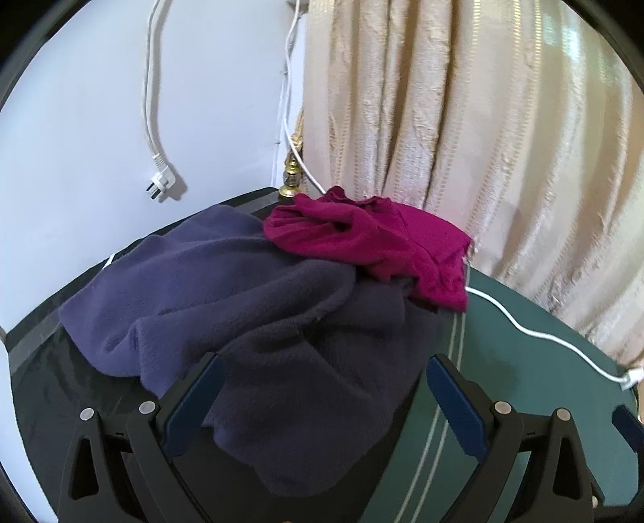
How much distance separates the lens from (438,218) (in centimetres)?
40.2

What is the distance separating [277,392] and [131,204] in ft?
1.216

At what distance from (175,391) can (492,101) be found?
47.7 centimetres

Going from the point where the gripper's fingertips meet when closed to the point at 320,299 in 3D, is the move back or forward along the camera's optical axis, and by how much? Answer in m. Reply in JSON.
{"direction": "forward", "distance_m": 0.069}

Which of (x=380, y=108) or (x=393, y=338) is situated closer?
(x=393, y=338)

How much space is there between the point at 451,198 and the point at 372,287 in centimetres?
27.4

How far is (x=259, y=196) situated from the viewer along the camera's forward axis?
51.8 cm

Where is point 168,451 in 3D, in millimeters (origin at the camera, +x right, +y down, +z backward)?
(-45, 50, -48)

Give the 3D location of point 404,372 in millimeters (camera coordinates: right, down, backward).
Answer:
(69, 80, -195)

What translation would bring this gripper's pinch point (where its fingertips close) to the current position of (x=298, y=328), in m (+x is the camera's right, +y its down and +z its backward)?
(-0.018, 0.001, -0.045)

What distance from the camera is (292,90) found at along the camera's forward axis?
36.9 centimetres

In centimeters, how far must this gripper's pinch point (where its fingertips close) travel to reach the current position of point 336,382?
4.9

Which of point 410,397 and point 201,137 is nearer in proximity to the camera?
point 410,397

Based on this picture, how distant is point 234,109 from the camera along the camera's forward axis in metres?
0.340

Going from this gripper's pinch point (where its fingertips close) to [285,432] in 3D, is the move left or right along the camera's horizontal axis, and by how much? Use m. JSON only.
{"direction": "left", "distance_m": 0.024}

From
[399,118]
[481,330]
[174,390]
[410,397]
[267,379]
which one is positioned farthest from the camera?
[399,118]

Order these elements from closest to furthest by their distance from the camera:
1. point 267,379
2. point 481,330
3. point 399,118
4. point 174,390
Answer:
point 174,390
point 267,379
point 481,330
point 399,118

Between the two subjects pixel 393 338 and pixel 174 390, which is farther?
pixel 393 338

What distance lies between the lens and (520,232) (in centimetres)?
33.5

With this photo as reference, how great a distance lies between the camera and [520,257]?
356 mm

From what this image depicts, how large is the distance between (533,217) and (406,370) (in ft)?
1.196

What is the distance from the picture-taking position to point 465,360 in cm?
23.0

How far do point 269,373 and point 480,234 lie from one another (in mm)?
423

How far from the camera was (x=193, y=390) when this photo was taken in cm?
7.2

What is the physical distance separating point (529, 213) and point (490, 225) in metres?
0.084

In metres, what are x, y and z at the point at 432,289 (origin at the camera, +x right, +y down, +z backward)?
(0.140, 0.013, -0.300)

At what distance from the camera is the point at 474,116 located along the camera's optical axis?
0.898ft
